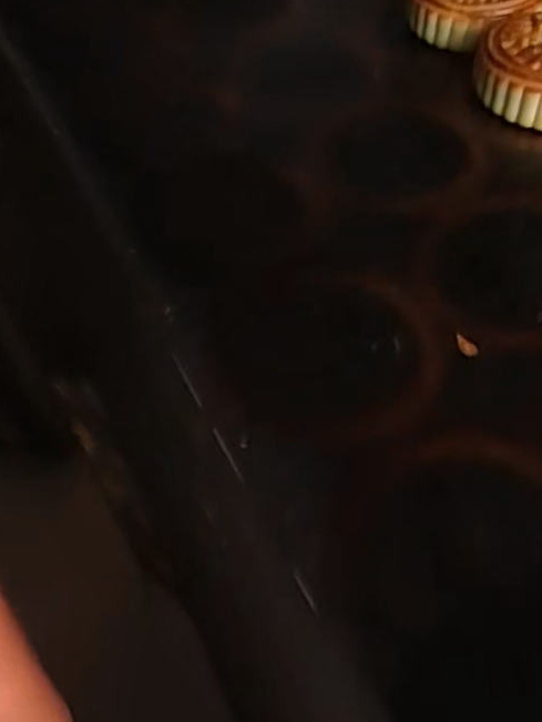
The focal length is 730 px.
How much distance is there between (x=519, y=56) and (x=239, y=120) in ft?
0.487

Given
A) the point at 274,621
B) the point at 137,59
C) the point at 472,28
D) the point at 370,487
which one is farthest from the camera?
the point at 137,59

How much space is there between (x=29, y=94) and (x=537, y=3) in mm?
299

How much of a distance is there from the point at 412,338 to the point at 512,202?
97 millimetres

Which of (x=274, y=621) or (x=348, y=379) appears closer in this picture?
(x=348, y=379)

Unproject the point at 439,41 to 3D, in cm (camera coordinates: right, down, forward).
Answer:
(9.7, -18.3, 41.2)

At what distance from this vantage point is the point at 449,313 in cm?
29.6

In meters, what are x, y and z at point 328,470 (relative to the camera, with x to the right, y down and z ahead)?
(0.021, 0.040, 0.266)

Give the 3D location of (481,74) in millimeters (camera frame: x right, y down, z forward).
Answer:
(108, -147, 371)

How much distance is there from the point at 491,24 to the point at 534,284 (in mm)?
174

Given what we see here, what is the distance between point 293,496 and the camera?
27.3 centimetres

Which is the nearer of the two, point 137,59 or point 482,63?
point 482,63

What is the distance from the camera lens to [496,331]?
29.1cm

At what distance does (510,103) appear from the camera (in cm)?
36.3

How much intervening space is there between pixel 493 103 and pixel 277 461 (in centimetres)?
22.7

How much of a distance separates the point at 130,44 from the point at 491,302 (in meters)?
0.332

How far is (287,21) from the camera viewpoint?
0.459m

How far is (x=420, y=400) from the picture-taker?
0.272 metres

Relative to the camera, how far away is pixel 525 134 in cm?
37.0

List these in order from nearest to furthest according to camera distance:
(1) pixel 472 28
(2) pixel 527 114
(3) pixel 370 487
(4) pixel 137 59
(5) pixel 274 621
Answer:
(3) pixel 370 487 → (5) pixel 274 621 → (2) pixel 527 114 → (1) pixel 472 28 → (4) pixel 137 59

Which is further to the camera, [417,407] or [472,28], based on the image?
[472,28]

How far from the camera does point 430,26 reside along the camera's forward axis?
1.346 ft

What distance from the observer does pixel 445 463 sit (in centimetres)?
25.8
